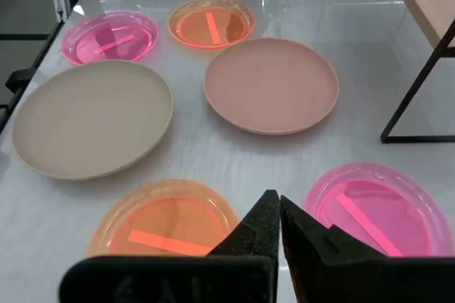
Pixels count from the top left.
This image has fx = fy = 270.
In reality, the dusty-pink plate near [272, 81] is 190 millimeters wide.
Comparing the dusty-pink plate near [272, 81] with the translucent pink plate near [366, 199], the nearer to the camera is the translucent pink plate.
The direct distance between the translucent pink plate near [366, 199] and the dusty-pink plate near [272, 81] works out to 216 millimeters.
